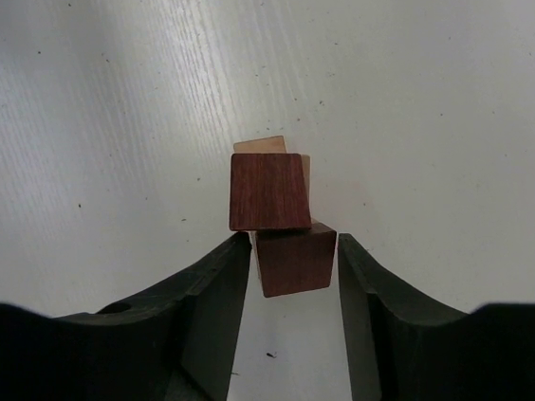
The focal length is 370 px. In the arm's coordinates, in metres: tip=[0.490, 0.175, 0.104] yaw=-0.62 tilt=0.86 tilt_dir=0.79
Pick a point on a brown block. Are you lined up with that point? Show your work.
Brown block: pixel (267, 195)
Going straight down, the gripper lands at: (292, 241)
Offset right in the picture ≈ -0.011 m
Offset up in the picture ≈ 0.018 m
Picture right, in the arm's axes = (cos(yaw), sin(yaw)) = (cos(-0.62), sin(-0.62)) = (0.814, -0.581)
Picture up, in the arm's axes = (-sin(yaw), cos(yaw)) = (0.581, 0.814)
Move = offset right × picture right + offset up × picture up = -0.011 × (0.814, -0.581) + 0.018 × (0.581, 0.814) = (0.002, 0.021) m
Goal = tip + move = (0.490, 0.175) + (0.002, 0.021) = (0.492, 0.196) m
Length of the move = √(0.002² + 0.021²) = 0.021 m
Lined up (within 0.02 m)? 0.021 ≥ 0.02, so no
